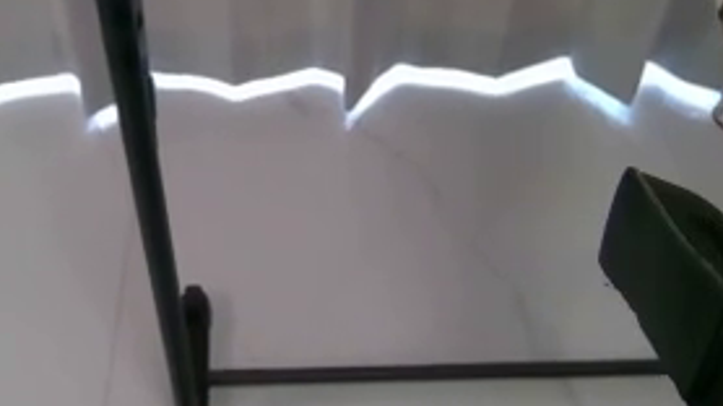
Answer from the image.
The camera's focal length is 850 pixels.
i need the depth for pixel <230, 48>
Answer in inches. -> 50 in.
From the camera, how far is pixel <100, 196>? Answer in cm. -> 115 cm.
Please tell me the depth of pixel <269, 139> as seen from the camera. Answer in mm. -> 1259 mm.
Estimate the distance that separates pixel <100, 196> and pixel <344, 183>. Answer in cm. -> 35 cm.
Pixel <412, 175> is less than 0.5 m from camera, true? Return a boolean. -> False
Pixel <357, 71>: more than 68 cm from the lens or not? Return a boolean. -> True
